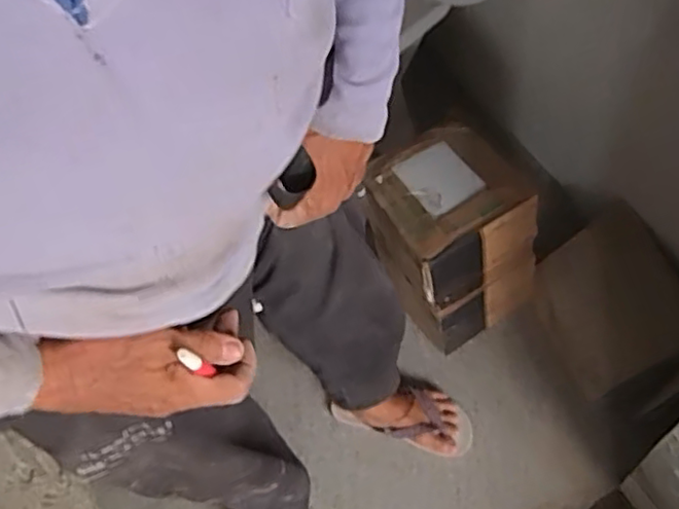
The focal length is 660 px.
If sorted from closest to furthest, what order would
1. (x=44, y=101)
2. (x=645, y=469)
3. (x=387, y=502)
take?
(x=44, y=101), (x=645, y=469), (x=387, y=502)

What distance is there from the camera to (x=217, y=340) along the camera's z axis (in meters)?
0.471

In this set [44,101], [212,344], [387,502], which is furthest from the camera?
[387,502]

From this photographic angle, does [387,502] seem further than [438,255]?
Yes

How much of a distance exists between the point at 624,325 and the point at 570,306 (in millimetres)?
109

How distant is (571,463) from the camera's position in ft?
3.520

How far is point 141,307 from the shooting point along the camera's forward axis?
0.419 metres

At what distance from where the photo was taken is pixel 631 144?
40.39 inches

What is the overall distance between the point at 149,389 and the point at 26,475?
2.244 feet

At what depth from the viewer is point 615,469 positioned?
1045 mm

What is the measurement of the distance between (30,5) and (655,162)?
101.3 cm

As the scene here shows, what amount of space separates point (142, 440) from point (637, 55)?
0.828m

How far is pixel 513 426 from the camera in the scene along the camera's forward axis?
113.0 centimetres

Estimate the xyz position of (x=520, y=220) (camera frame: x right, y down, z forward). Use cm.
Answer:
(27.5, -5.1, 95.8)

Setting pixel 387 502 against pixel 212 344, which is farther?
pixel 387 502

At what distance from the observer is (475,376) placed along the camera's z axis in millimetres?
1187

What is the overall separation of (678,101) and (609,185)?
0.244m

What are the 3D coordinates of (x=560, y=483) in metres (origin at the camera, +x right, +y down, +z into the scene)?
(0.376, 0.390, 1.061)

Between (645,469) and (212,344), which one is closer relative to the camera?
(212,344)

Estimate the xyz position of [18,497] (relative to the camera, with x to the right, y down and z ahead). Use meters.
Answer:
(-0.404, 0.318, 0.952)

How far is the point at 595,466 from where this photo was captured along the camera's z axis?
105.8 cm

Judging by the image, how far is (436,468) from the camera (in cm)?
111.6

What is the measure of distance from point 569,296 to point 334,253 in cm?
70.9
